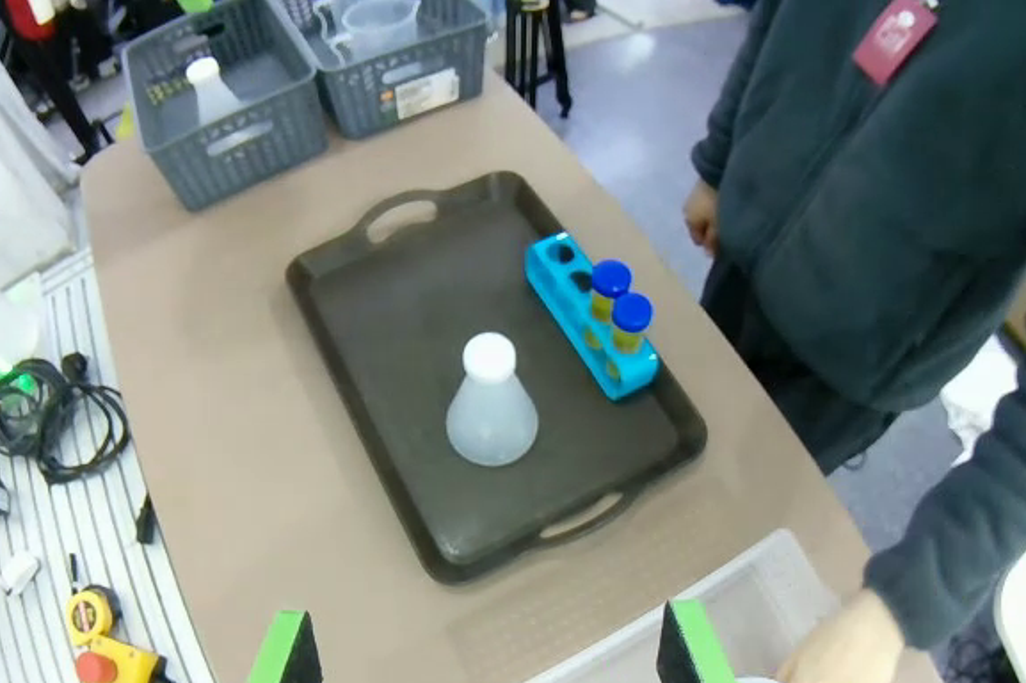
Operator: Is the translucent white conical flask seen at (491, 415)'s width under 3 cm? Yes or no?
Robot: No
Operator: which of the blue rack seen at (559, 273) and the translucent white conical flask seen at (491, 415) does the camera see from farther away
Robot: The blue rack
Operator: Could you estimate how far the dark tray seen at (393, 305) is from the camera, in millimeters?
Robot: ~661 mm
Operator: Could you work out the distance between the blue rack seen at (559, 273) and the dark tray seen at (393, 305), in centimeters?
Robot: ~17.7 cm
